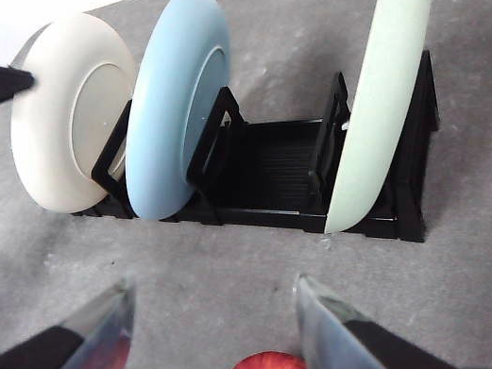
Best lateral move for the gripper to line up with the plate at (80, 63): left.
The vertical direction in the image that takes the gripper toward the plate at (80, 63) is up.
